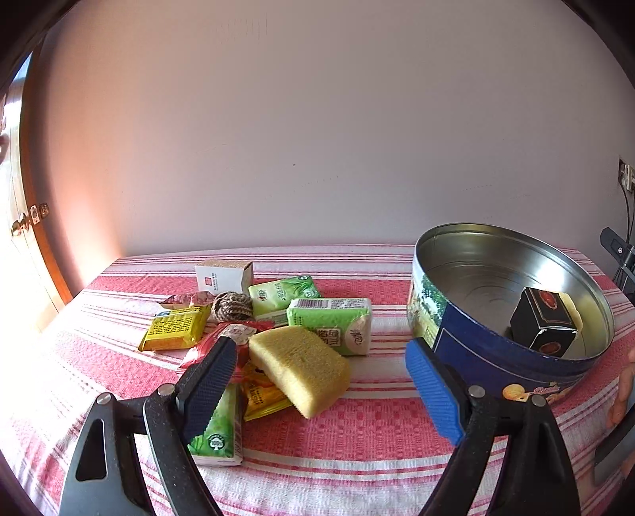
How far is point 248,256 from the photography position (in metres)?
0.399

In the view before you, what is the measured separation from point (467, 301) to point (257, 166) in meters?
0.365

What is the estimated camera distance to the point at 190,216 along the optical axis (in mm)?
415

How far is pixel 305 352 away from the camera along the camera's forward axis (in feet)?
0.534

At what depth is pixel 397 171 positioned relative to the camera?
349mm

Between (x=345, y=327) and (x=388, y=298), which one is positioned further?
(x=388, y=298)

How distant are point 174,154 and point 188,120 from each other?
7.1 cm

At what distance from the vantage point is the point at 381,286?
30.1 cm

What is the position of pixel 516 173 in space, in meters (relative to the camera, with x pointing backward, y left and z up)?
(-0.312, -0.365, 0.181)

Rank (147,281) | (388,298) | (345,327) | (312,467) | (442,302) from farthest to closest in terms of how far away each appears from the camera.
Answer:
(147,281) > (388,298) > (345,327) > (442,302) > (312,467)

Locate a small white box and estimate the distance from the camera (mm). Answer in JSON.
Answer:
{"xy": [224, 276], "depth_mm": 282}

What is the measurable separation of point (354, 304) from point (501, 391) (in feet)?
0.485

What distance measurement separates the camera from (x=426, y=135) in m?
0.311

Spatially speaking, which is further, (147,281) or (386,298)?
(147,281)

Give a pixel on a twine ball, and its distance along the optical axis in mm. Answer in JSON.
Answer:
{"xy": [232, 307], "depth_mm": 216}

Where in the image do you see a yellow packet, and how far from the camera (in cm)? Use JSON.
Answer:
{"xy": [175, 328], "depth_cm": 21.8}

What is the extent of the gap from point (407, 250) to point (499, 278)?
0.158 meters

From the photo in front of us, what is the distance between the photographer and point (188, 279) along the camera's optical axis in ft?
1.136

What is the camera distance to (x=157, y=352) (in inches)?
8.45

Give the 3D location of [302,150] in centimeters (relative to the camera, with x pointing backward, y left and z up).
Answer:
(-34.5, 2.6, 18.8)
